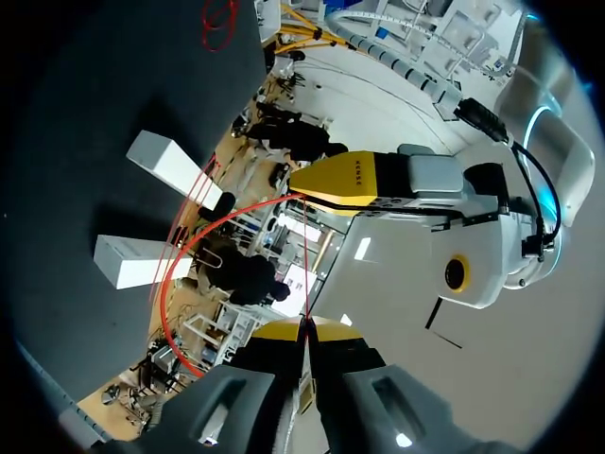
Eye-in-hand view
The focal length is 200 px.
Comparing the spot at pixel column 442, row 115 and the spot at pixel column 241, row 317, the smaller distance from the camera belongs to the spot at pixel column 442, row 115.
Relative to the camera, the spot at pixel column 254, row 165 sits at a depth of 2.50 m.
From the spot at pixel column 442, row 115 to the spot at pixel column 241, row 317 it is 5.22 m.
